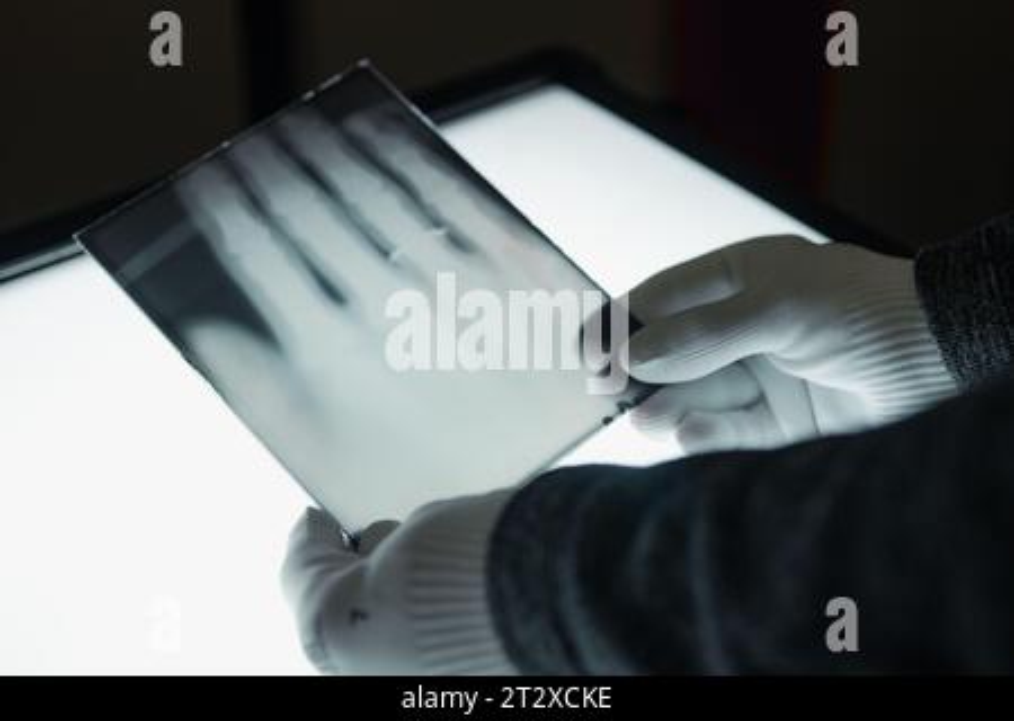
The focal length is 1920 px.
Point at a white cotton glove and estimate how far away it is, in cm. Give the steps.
Location: (780, 345)
Edge pixels: (627, 354), (931, 334)
Span in pixels = √((931 - 627)² + (354 - 334)²) = 305 px
Actual span ≈ 15.0 cm
Distance = focal length × actual span / span in pixels = 1920 × 15.0 / 305 = 94.4 cm
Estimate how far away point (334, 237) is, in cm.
94.9
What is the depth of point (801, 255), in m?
0.957
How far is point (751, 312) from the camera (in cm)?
92.6
